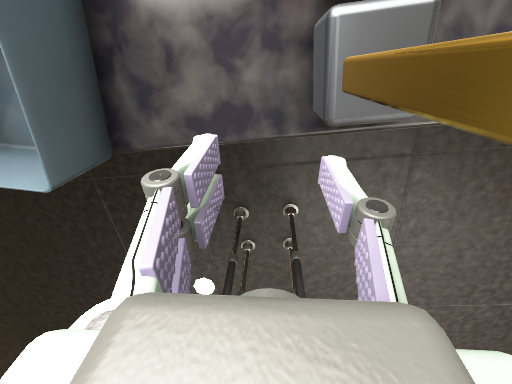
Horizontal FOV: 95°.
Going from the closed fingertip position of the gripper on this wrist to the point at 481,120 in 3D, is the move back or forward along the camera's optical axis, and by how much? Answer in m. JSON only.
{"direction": "back", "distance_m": 0.083}

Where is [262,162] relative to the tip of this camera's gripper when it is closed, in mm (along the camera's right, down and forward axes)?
(28, -156, 1156)

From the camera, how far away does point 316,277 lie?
1665 mm

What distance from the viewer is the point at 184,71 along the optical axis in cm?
28.7

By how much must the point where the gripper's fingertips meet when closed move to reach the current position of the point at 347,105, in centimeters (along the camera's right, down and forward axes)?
(7.8, -7.6, 8.8)

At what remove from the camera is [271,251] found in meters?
1.58

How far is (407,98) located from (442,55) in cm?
1.7

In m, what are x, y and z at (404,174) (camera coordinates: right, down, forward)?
(0.806, -0.095, 1.276)

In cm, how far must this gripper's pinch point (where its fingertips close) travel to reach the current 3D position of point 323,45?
15.8

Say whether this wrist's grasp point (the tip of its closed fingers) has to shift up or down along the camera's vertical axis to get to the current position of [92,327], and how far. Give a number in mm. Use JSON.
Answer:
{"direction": "down", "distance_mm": 30}

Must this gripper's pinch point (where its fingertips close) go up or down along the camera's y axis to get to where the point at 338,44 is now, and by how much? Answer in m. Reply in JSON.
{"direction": "up", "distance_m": 0.119}

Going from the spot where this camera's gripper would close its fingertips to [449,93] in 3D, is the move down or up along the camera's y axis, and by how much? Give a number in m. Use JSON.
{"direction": "up", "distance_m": 0.019}

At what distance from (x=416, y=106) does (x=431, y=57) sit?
1.3cm

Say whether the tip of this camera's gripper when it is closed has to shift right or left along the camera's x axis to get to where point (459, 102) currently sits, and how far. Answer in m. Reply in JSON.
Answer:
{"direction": "right", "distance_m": 0.040}

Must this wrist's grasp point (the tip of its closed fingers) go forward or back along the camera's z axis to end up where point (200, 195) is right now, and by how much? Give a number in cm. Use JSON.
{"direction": "back", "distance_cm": 2.4}

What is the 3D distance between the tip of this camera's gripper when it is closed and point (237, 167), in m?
1.19

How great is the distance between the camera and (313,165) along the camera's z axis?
4.201ft

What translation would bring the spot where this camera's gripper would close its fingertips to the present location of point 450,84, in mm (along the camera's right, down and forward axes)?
(40, -21, -75)

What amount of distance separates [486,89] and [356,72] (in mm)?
83

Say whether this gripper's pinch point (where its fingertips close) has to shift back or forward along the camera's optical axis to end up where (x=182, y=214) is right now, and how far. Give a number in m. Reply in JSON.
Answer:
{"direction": "back", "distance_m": 0.033}
